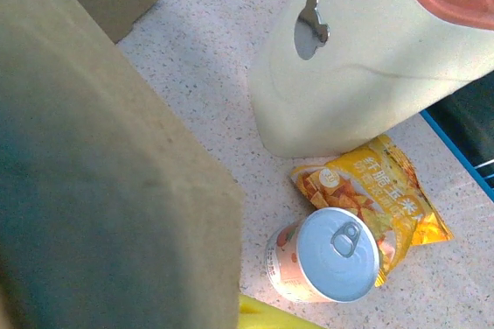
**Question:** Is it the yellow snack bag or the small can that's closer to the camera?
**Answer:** The small can

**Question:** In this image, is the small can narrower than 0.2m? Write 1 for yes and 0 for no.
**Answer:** 1

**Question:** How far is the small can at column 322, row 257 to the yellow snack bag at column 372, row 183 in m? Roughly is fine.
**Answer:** 0.13m

